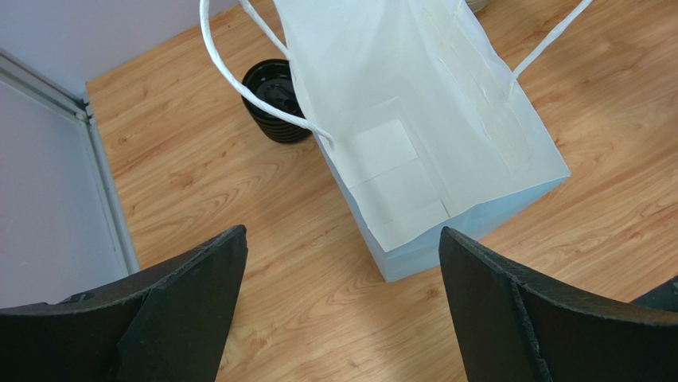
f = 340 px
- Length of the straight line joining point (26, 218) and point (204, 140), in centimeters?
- 24.1 centimeters
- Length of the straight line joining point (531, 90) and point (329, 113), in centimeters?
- 30.2 centimeters
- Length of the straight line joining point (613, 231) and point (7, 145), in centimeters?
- 80.0 centimeters
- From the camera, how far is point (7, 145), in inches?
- 18.1 inches
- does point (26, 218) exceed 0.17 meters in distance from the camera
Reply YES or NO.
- YES
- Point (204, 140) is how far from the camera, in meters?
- 0.539 meters
